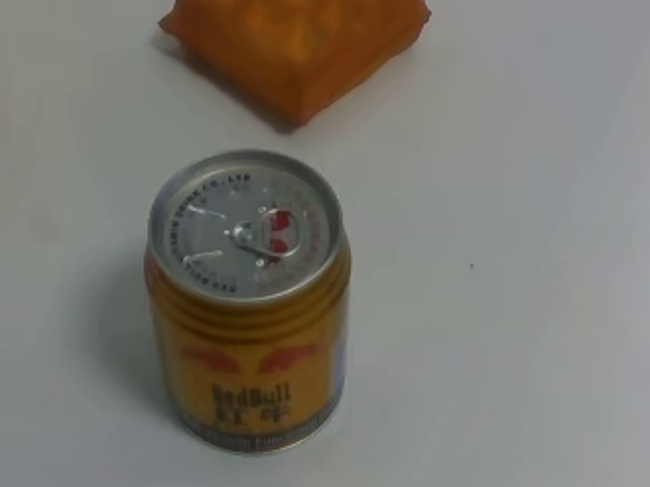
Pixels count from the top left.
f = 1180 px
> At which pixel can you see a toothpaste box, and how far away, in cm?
I can't tell, because I don't see any toothpaste box.
> Locate the gold drink can and estimate the distance from the camera (cm).
x=247, y=298, 35 centimeters
> Say the depth of the spot at x=199, y=353. No need to be exact. Answer in a sentence.
Measured from the camera, the spot at x=199, y=353 is 36 centimeters away.
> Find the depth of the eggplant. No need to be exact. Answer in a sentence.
I can't see the eggplant here.
